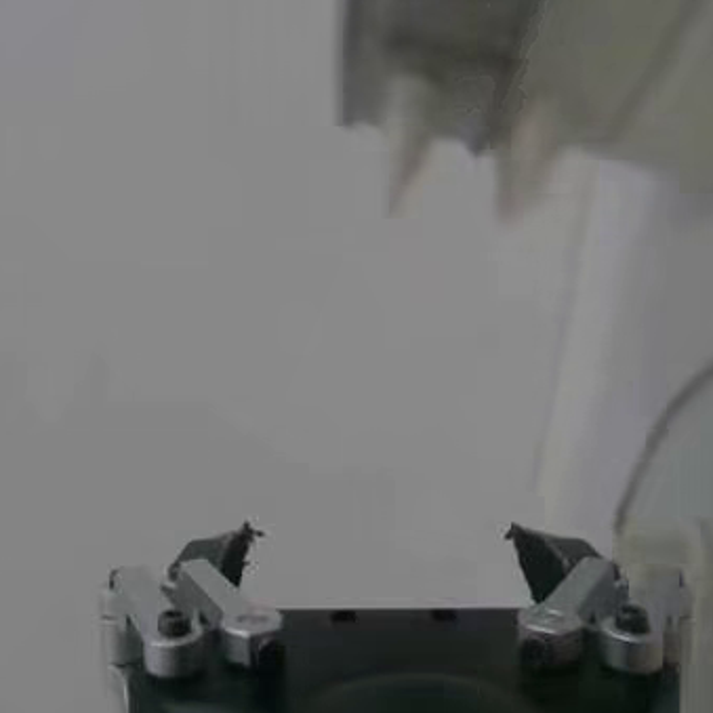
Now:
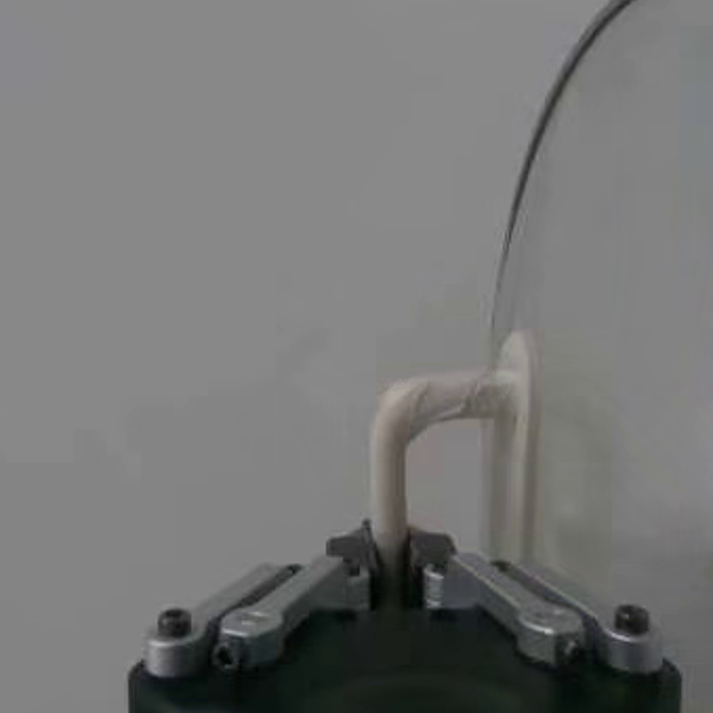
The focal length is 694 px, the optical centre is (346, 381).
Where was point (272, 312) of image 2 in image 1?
[140, 445]
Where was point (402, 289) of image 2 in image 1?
[247, 448]
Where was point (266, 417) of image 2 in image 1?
[115, 528]
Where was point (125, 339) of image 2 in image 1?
[12, 441]
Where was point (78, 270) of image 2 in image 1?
out of view
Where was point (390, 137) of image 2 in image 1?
[261, 335]
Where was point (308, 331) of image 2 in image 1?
[166, 466]
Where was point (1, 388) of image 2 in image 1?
out of view
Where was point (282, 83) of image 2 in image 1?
[189, 276]
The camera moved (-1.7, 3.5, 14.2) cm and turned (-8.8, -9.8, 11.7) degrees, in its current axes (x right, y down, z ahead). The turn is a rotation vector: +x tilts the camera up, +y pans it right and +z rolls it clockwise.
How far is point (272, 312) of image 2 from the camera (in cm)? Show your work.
Same point in image 1: (140, 445)
Lens distortion: small
Without the rotation = (140, 445) rotated by (8.8, 9.8, -11.7) degrees = (270, 365)
Parallax in y = 365 − 312 = 53 px
Pixels from centre = 365 − 381 = -16 px
Depth = (focal length × move down − pixels from centre × move ahead) / parallax = (694 × 3.5 − (-16) × 14.2) / 53 = (2429 − (-227.2)) / 53 = 2656.2 / 53 = 50.1 cm
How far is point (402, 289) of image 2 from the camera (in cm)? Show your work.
Same point in image 1: (247, 448)
Lens distortion: small
Without the rotation = (247, 448) rotated by (8.8, 9.8, -11.7) degrees = (371, 348)
Parallax in y = 348 − 289 = 59 px
Pixels from centre = 348 − 381 = -33 px
Depth = (focal length × move down − pixels from centre × move ahead) / parallax = (694 × 3.5 − (-33) × 14.2) / 59 = (2429 − (-468.6)) / 59 = 2897.6 / 59 = 49.1 cm
